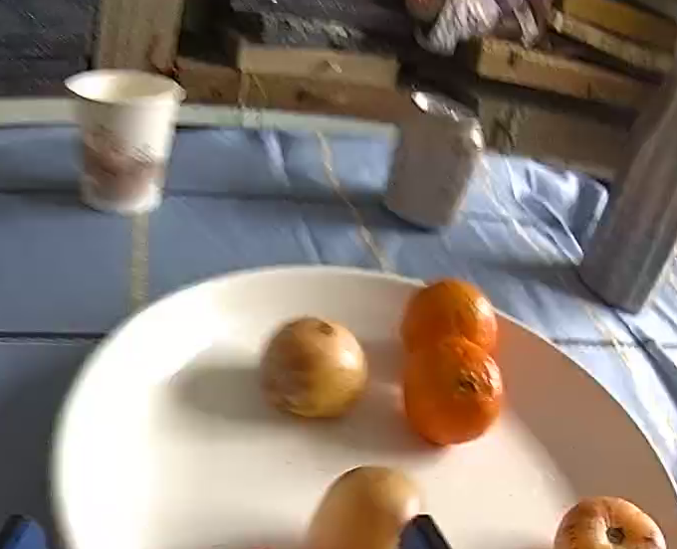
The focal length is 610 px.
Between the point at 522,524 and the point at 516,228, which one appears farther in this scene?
the point at 516,228

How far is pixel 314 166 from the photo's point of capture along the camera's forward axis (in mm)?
515

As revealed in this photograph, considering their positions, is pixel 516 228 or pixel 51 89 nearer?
pixel 516 228

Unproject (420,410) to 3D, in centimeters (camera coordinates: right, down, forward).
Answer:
(3.6, 5.6, 25.4)

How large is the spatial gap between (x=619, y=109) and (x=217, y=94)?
1015mm

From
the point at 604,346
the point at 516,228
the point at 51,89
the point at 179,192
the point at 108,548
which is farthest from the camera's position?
the point at 51,89

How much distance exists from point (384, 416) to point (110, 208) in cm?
23.6

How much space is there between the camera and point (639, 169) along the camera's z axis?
0.417 meters

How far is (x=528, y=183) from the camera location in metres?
0.600

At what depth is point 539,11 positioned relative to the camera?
1.265 m

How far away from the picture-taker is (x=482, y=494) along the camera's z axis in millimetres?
247

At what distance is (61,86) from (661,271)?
1147 mm

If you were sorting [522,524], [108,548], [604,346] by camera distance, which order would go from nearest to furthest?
[108,548] < [522,524] < [604,346]

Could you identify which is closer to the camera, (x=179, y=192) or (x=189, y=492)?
(x=189, y=492)

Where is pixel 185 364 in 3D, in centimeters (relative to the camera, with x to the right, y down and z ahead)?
(-6.6, 3.9, 25.8)

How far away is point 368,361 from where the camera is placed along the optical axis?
0.995ft

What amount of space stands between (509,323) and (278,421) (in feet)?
0.461

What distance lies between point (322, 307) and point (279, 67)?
1041 millimetres

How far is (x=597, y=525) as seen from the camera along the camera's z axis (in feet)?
0.666

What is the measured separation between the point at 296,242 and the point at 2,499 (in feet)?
0.848

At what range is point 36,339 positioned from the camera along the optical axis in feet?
0.894

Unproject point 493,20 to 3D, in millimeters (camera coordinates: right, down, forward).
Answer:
(353, -557, 1233)

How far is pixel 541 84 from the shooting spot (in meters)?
1.300
